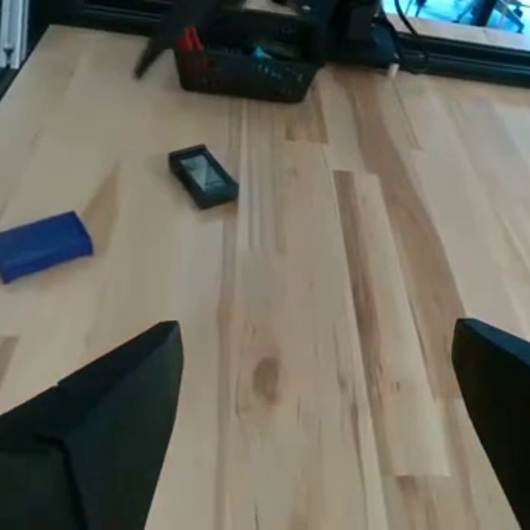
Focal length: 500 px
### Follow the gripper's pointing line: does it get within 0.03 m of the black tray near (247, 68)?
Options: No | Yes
No

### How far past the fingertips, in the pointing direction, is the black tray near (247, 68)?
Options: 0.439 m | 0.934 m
0.439 m

